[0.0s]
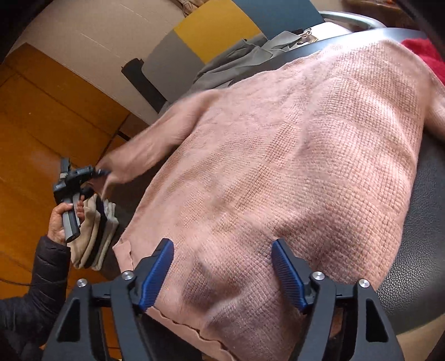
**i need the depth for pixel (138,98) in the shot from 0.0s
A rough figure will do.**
Around 127 cm

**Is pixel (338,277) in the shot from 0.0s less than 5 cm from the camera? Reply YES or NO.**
NO

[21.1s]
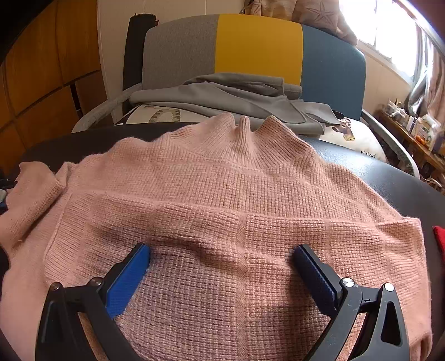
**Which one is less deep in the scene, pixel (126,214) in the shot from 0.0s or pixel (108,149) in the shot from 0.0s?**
Pixel (126,214) in the shot from 0.0s

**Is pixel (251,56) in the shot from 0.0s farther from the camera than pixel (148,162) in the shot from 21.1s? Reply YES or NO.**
YES

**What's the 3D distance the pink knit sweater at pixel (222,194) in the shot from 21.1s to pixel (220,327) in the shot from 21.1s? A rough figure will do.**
Around 11 cm

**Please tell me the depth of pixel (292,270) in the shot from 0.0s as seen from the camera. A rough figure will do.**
Around 8 cm

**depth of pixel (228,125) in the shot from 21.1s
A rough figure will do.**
Around 23 cm

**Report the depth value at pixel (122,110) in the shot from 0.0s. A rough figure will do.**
Around 130 cm

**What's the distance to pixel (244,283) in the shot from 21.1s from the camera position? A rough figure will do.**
Around 10 cm

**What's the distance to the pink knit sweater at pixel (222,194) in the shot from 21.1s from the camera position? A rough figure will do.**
Around 15 cm

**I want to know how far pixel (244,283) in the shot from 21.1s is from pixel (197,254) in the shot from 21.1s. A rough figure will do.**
Around 4 cm

